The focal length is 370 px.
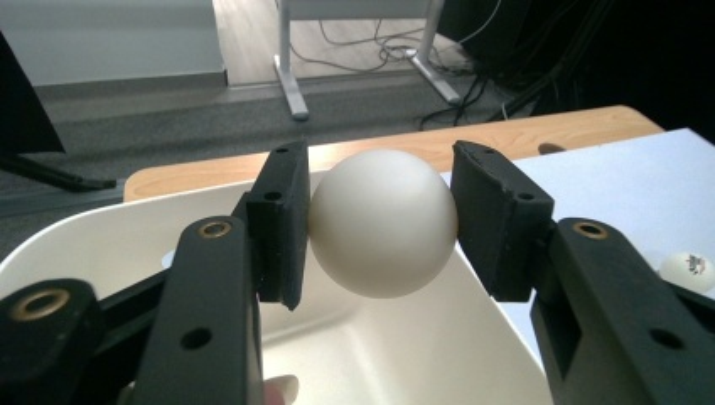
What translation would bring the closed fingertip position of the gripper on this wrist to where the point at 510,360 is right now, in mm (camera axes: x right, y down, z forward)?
(58, 69, 41)

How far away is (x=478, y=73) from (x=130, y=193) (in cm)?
208.0

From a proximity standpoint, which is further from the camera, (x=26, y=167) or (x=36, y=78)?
(x=36, y=78)

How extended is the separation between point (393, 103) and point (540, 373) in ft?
5.81

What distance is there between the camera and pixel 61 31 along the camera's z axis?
4.545 feet

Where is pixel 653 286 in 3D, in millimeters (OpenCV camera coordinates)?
(51, 14, 63)

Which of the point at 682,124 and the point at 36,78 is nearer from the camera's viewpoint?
the point at 682,124

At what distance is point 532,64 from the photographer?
1711 millimetres

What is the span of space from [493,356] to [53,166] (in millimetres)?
1582

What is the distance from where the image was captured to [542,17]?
1.59m

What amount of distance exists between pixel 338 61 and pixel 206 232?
6.927 feet

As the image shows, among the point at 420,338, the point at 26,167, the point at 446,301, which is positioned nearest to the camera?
the point at 446,301

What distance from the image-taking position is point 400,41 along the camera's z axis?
232.5 cm

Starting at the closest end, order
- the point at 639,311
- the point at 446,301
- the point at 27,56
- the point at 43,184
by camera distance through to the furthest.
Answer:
the point at 639,311, the point at 446,301, the point at 43,184, the point at 27,56

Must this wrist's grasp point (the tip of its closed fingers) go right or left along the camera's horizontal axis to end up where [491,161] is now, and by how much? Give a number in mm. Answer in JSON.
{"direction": "right", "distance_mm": 32}

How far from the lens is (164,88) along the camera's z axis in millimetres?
1635

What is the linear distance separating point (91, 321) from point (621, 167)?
59.0cm

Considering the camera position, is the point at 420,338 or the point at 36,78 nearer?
the point at 420,338

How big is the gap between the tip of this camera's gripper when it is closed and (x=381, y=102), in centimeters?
177.3

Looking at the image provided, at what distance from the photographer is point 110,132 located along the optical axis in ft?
4.63

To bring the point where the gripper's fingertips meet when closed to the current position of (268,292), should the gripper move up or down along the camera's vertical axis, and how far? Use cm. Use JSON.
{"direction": "down", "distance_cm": 2.7}

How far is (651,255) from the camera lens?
385 millimetres

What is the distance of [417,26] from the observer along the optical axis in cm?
254.9

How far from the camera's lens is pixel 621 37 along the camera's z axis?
1.33 meters

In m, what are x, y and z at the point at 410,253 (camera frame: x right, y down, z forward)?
(0.015, 0.014, 0.100)

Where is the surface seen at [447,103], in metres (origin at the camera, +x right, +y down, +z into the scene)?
(0.463, -0.505, 1.868)

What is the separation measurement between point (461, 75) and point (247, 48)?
1213 mm
